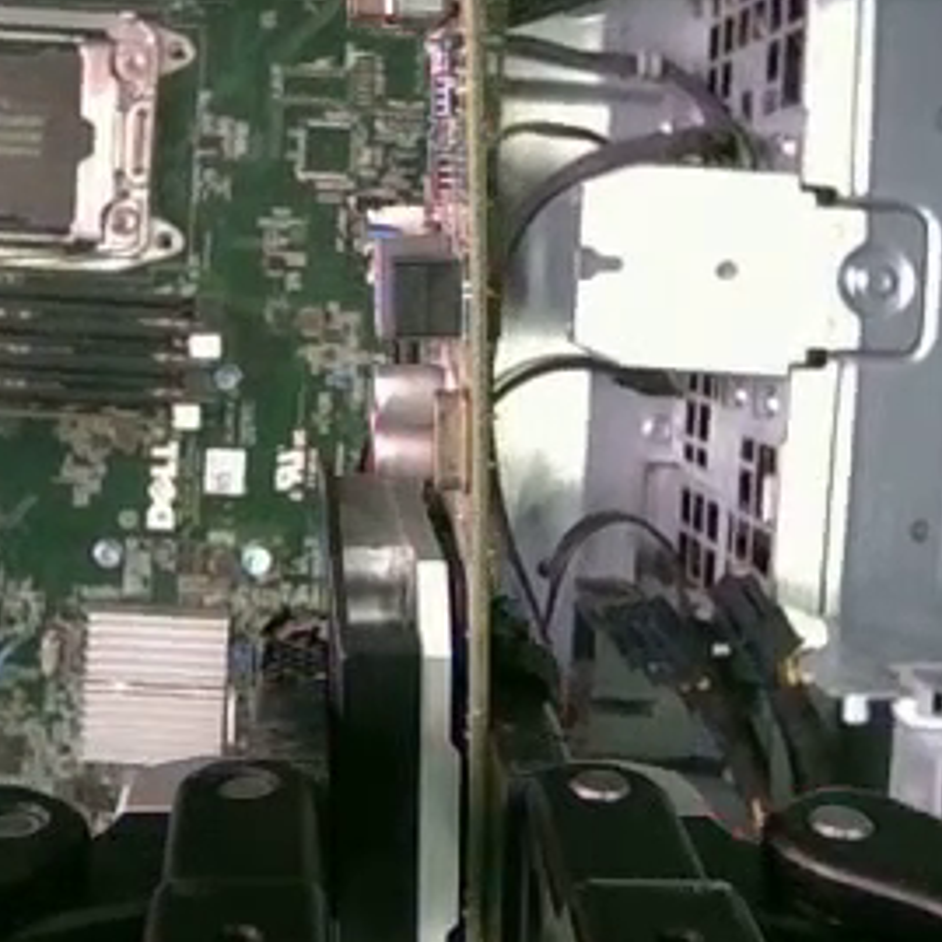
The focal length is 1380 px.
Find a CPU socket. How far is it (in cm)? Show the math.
Pixel: (8, 113)
Edge pixels: (4, 260), (13, 9)
Size in pixels = √((13 - 4)² + (260 - 9)²) = 251 px
Real size ≈ 7.4 cm
Depth = focal length × real size / size in pixels = 1380 × 7.4 / 251 = 40.7 cm
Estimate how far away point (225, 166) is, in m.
0.407
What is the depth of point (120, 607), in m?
0.404
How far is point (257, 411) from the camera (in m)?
0.408
